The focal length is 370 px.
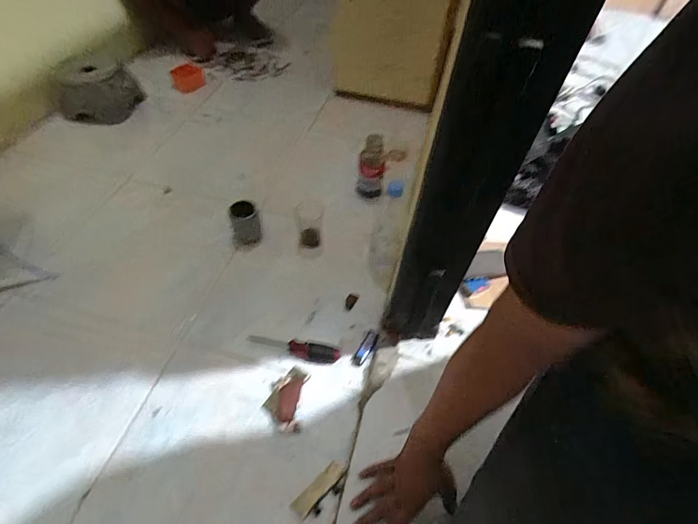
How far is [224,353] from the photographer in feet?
2.48

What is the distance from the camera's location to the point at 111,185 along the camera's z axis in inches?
40.42

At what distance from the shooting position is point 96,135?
3.717ft

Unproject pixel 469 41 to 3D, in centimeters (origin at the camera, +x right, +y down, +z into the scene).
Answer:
(11.0, -20.1, 34.1)

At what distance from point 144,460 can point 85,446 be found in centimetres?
10.7

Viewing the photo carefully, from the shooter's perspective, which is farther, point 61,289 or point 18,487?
point 61,289

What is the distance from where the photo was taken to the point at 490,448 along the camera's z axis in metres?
0.47

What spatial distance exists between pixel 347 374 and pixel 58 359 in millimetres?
605

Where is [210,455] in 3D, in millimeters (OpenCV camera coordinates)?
(-239, 334, 644)

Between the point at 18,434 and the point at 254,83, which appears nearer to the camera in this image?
the point at 18,434

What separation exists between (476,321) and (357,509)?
1.413 ft

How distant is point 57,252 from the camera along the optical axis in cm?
88.7

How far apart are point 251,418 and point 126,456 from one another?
0.21 meters

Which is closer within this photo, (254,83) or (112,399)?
(112,399)

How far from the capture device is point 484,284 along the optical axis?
86.0cm

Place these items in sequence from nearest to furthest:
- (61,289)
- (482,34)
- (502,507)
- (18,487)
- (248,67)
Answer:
(482,34) → (502,507) → (18,487) → (61,289) → (248,67)

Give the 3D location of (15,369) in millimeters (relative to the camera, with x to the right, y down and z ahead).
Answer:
(-672, 217, 754)

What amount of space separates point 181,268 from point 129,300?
12.4 centimetres

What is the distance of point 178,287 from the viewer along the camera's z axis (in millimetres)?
823

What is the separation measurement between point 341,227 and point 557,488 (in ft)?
2.27

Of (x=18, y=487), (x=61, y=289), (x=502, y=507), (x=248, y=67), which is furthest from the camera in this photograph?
(x=248, y=67)

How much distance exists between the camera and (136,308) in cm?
81.1

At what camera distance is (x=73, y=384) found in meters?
0.69
